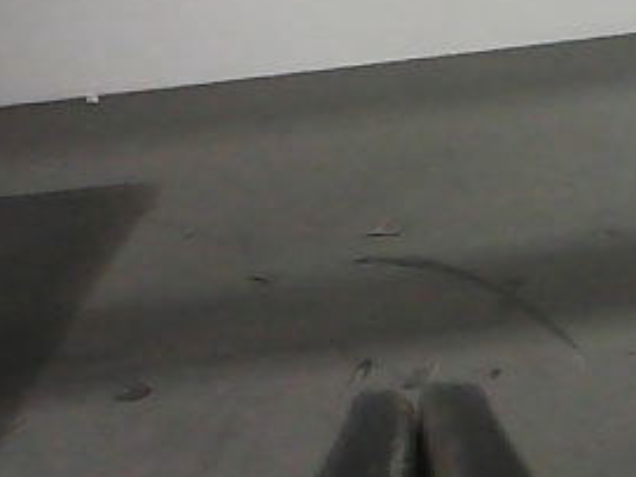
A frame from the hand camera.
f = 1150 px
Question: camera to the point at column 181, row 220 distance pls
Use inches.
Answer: 28.4 in

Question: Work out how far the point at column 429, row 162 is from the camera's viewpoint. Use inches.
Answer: 30.2 in

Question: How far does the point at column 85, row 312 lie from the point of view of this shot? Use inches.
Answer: 24.3 in

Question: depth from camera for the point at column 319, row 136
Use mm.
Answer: 842 mm

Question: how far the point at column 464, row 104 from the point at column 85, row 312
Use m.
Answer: 0.372 m

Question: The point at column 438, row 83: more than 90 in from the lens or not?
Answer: no

